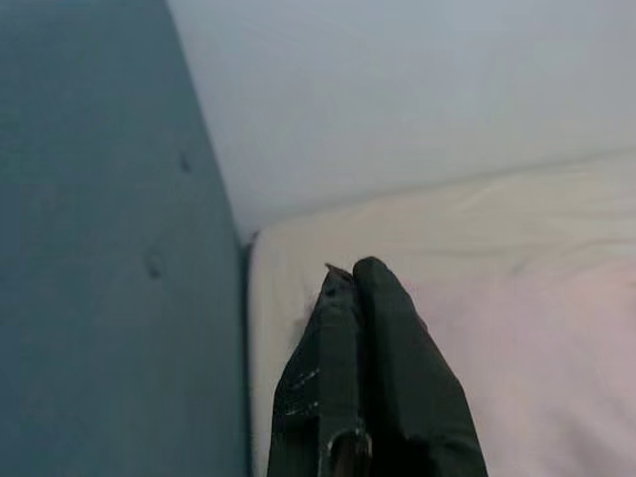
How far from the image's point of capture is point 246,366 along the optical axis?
0.670 metres

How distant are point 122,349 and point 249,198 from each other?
60.5cm

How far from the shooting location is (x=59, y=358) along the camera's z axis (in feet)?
0.711

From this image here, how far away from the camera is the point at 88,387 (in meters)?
0.236

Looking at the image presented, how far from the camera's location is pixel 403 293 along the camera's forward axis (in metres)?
0.085

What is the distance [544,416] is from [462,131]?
2.060ft

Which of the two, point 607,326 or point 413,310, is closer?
point 413,310

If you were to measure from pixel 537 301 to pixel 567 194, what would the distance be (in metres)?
0.485

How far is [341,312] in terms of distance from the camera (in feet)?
0.258

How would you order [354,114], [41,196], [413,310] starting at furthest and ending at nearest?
[354,114]
[41,196]
[413,310]

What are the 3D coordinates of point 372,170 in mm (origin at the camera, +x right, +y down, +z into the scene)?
(105, -132, 879)

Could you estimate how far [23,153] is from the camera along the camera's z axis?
223 mm

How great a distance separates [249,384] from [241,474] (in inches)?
5.28

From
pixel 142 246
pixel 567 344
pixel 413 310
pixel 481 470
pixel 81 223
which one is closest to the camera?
pixel 481 470

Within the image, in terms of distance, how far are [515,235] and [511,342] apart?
0.424 m

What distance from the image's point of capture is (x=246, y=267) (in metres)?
0.880

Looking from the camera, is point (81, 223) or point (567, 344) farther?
point (567, 344)

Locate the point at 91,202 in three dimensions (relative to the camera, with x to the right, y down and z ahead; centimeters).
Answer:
(-14.5, -2.3, 28.5)

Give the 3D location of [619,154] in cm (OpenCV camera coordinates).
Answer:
(61.3, -17.0, 92.7)

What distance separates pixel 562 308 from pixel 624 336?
5.4 cm

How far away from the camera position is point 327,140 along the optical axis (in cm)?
83.7

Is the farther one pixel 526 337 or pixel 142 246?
pixel 526 337

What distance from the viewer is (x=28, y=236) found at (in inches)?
8.32
